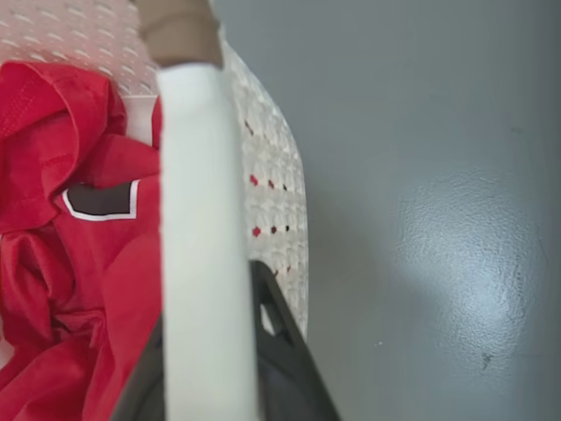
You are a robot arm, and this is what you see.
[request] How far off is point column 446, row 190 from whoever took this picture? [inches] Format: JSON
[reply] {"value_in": 7.6}
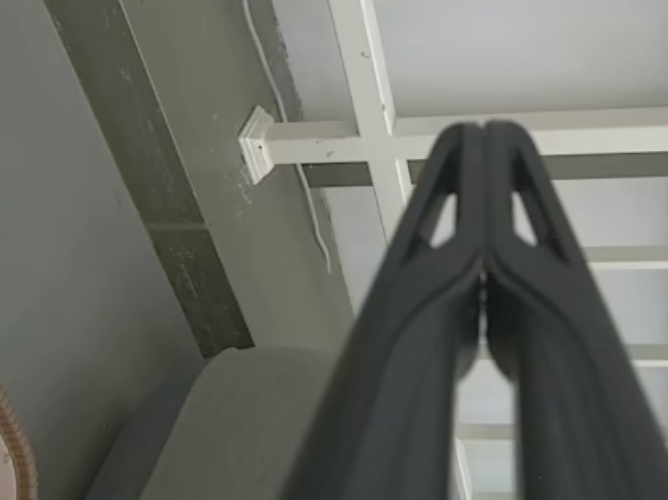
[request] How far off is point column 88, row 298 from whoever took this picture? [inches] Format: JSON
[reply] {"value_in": 31.6}
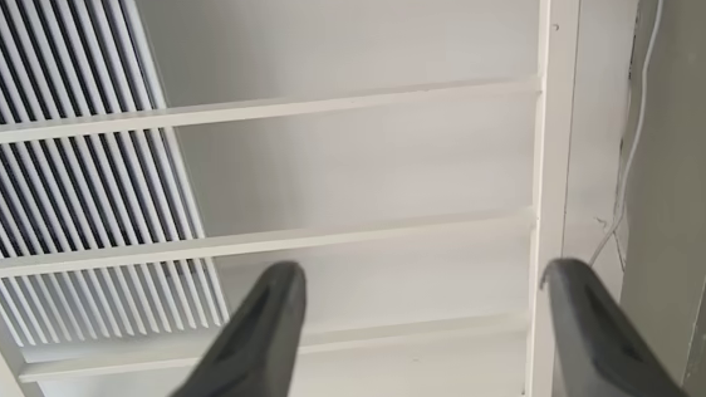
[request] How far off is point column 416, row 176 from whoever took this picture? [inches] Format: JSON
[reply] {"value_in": 42.3}
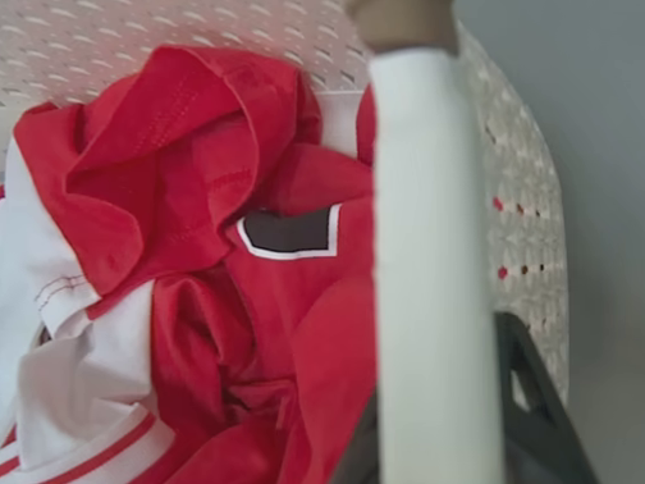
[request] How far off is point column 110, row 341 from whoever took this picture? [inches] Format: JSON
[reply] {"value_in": 8.8}
